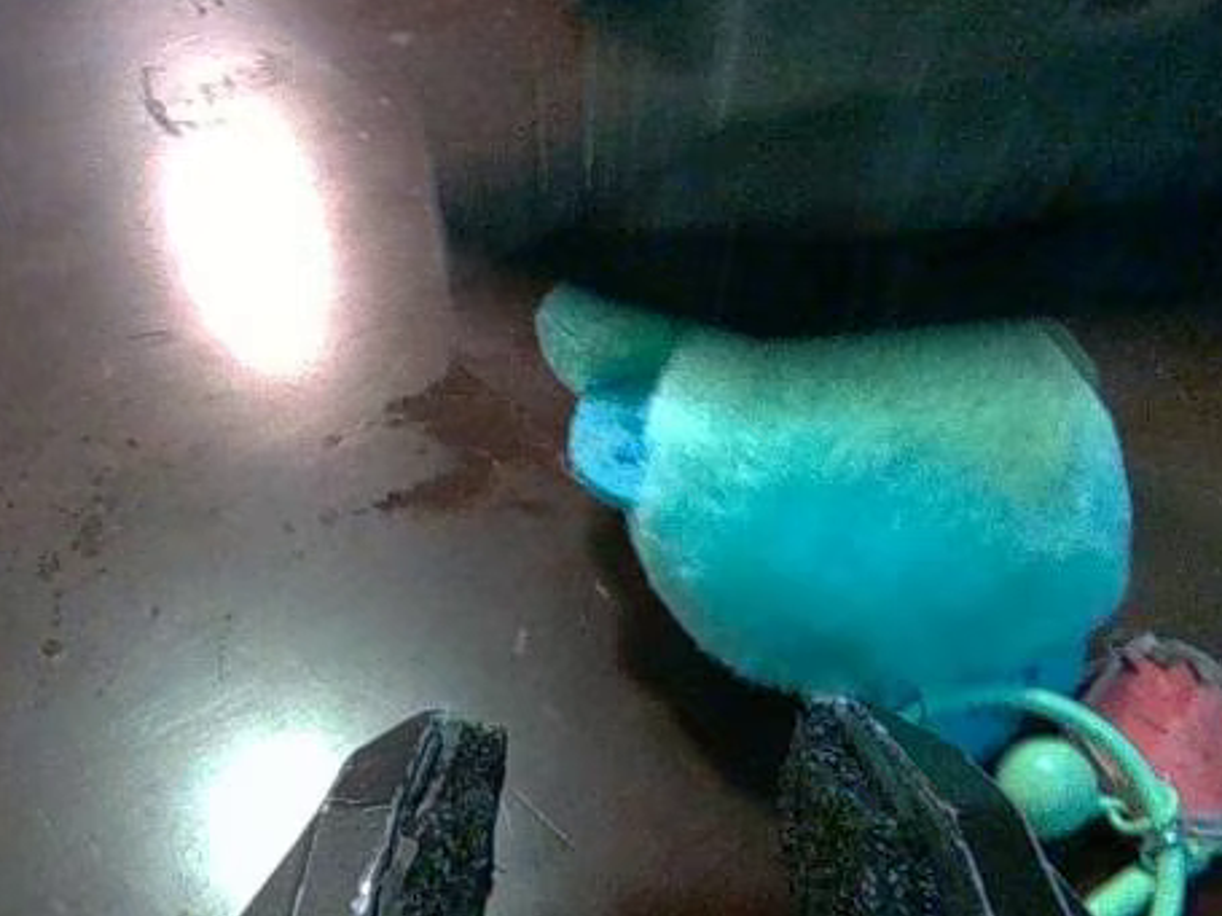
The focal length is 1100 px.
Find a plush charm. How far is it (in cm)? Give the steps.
Location: (882, 519)
Edge pixels: (590, 486), (1128, 526)
Apparent size = √((1128 - 590)² + (526 - 486)²) = 539 px
Real size ≈ 6.1 cm
Distance = focal length × real size / apparent size = 1100 × 6.1 / 539 = 12.4 cm
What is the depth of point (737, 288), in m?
0.100
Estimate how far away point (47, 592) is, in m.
0.162
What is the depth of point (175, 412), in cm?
18.6
